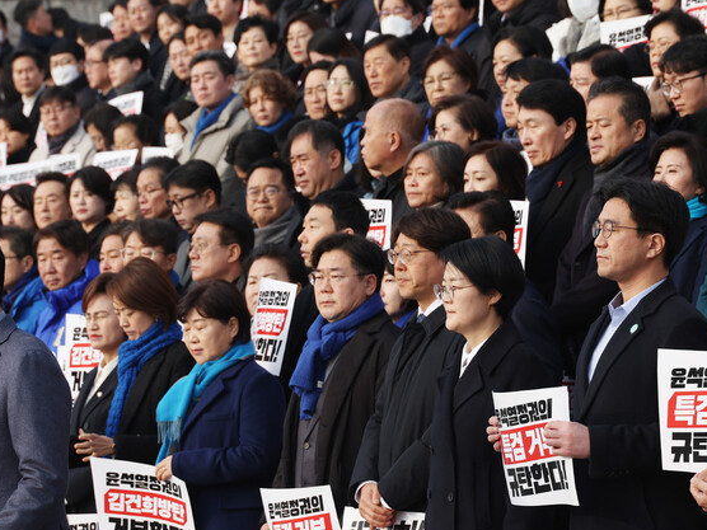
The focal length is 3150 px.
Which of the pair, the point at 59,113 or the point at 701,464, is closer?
the point at 701,464

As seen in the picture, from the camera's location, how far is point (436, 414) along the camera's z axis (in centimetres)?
1078

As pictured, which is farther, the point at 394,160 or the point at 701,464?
the point at 394,160

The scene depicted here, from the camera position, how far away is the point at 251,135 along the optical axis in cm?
1858

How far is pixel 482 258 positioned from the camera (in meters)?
10.9

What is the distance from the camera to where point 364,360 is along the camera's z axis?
1247 cm

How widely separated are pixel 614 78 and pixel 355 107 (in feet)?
17.8

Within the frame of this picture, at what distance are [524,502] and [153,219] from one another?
7443 mm

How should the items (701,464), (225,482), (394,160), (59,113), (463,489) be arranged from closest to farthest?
(701,464)
(463,489)
(225,482)
(394,160)
(59,113)

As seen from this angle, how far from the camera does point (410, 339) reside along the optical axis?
38.8 feet

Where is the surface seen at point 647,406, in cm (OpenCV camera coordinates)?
(91, 44, 976)

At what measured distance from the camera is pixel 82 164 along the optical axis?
2373cm

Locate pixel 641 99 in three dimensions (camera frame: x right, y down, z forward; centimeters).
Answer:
(122, -70, 1339)

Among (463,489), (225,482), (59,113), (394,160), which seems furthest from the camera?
(59,113)

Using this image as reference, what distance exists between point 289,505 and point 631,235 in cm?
248

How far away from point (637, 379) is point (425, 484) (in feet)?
4.85

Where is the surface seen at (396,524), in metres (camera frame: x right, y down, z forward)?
(0.15, 0.93, 11.35)

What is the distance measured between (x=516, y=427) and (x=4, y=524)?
1.61 m

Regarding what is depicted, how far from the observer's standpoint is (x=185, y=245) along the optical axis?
17.6 meters

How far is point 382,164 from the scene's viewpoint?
15.9 meters

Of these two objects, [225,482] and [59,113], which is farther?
[59,113]

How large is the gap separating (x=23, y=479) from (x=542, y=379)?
1903 mm

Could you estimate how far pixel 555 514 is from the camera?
418 inches
